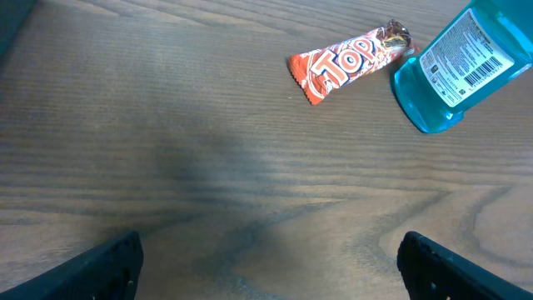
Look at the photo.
Prompt: In this wrist-cam shot, should you move up or down to point straight at the bottle?
Response: up

Prompt: Please say if the bottle is on the left or right of the tool.
Response: right

Prompt: After a 22 cm push forward along its pointing axis, is the end effector still shy of the bottle?
Response: no

